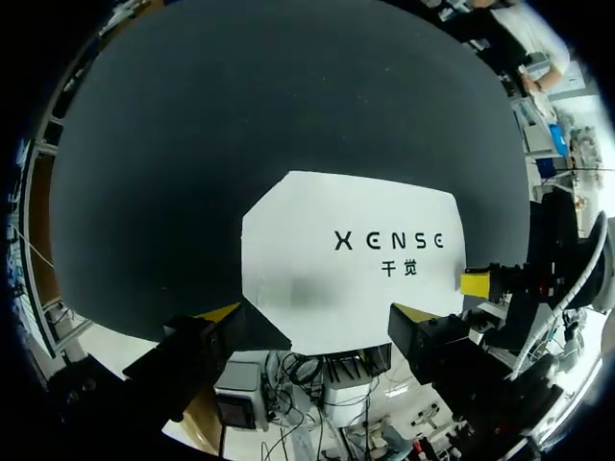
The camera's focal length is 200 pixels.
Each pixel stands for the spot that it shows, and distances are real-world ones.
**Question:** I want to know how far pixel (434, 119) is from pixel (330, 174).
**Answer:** Approx. 8.2 in.

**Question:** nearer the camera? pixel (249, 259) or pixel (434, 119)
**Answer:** Pixel (249, 259).

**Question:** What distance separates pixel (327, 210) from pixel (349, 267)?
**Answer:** Approx. 2.6 in.

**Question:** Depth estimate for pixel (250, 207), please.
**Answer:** Approx. 7.9 in.

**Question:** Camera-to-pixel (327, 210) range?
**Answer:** Approx. 8.5 in.

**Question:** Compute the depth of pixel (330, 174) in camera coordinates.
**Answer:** Approx. 8.4 in.

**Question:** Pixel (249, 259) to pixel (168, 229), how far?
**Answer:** Approx. 4.1 in.

